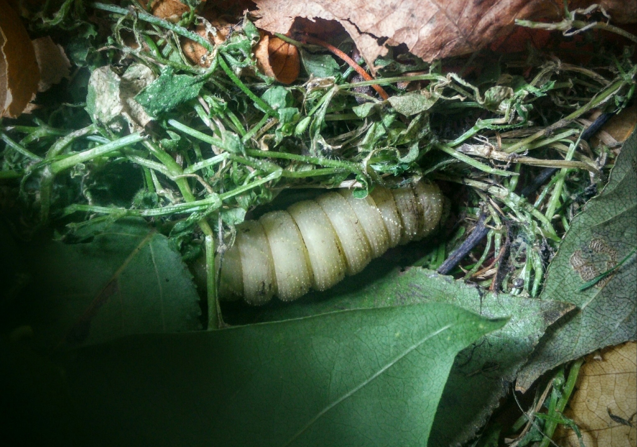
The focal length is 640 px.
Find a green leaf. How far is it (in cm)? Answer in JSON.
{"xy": [108, 287], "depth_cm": 8.2}
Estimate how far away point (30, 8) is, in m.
0.086
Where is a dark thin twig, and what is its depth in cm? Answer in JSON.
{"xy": [553, 170], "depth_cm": 9.5}
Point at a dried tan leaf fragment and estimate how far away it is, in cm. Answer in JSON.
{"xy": [50, 62], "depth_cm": 8.9}
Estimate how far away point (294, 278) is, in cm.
9.2
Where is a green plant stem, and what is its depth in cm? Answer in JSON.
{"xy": [150, 212], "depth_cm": 8.3}
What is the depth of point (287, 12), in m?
0.083
